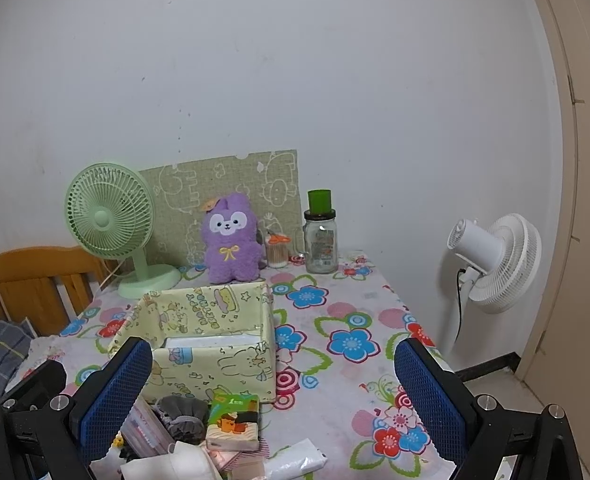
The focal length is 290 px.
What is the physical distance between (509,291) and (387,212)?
1.319ft

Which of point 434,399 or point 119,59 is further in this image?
point 119,59

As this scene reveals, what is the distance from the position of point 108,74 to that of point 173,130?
285 mm

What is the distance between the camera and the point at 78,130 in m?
0.625

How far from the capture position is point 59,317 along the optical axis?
76.0 cm

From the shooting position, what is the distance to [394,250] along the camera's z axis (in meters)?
0.821

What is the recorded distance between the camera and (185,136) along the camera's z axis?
67.8 cm

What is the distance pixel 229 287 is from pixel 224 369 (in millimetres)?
153

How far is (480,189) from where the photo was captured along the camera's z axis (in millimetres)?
788

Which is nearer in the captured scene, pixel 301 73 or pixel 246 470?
pixel 246 470

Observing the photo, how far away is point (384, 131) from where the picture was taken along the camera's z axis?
720 mm

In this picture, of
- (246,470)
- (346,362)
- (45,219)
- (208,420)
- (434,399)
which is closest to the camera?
(434,399)

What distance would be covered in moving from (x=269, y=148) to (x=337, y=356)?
52.6 centimetres

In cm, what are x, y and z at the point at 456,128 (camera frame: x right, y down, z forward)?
(48.5, -33.7, 72.8)

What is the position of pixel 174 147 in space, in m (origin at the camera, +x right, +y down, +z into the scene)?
(-0.308, -0.245, 0.684)

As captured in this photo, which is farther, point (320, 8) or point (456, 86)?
point (456, 86)

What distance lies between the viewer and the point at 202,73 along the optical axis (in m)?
0.632

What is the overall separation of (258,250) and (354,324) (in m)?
0.301

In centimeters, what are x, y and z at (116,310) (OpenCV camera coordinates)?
(-39.7, 15.4, 54.6)

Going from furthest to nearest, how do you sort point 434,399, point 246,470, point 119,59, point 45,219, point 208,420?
1. point 45,219
2. point 119,59
3. point 208,420
4. point 246,470
5. point 434,399

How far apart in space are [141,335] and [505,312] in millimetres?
1281

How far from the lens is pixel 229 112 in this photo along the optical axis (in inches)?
26.50

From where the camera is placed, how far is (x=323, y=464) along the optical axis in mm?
218
